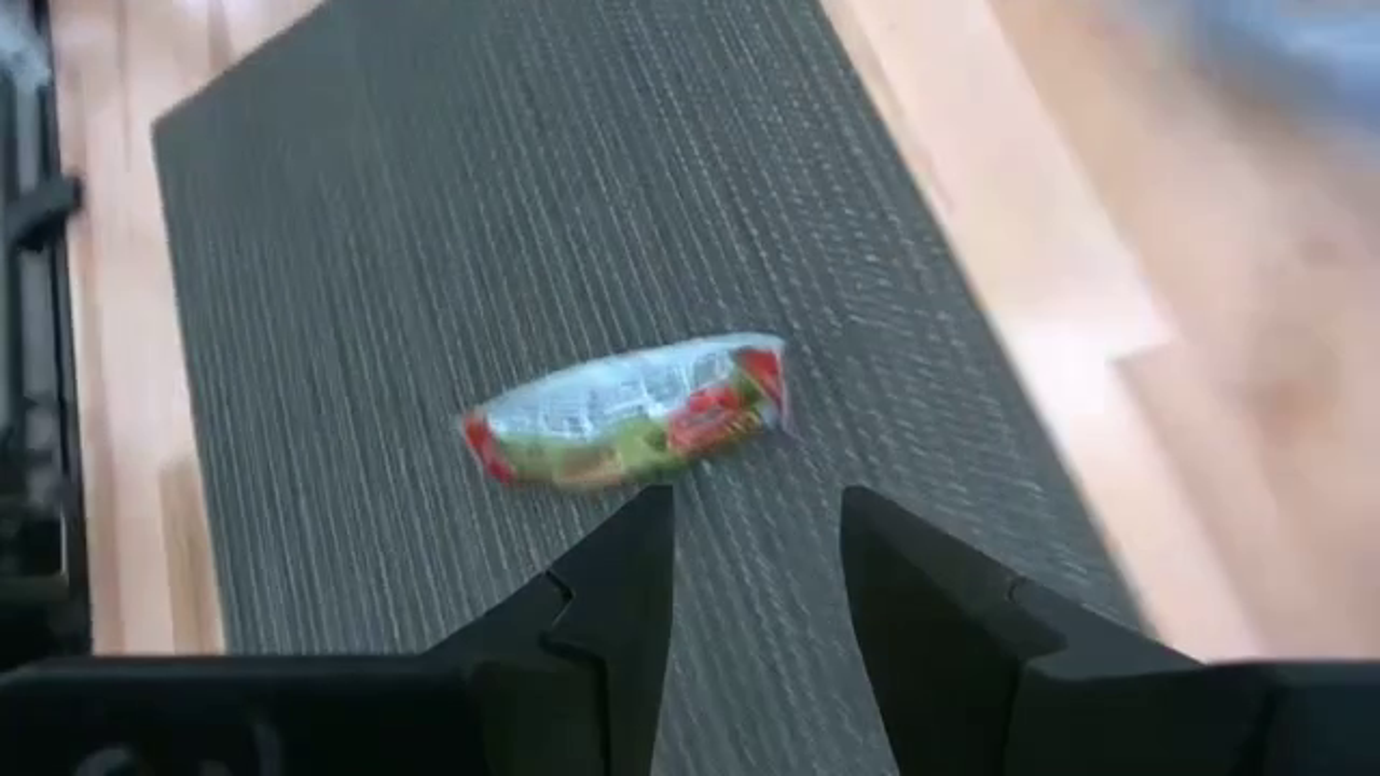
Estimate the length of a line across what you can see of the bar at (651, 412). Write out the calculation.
True size ≈ 12.3 cm
Opposite edges: (470, 449), (785, 386)
Size in pixels = √((785 - 470)² + (449 - 386)²) = 321 px
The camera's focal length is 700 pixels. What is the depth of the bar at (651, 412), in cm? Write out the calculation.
Depth = focal length × true size / size in pixels = 700 × 12.3 / 321 = 26.8 cm
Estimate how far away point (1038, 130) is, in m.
0.248
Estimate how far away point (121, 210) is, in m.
0.403
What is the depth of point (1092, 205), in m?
0.237
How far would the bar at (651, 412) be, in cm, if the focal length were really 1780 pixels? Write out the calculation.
Depth = focal length × true size / size in pixels = 1780 × 12.3 / 321 = 68.2 cm
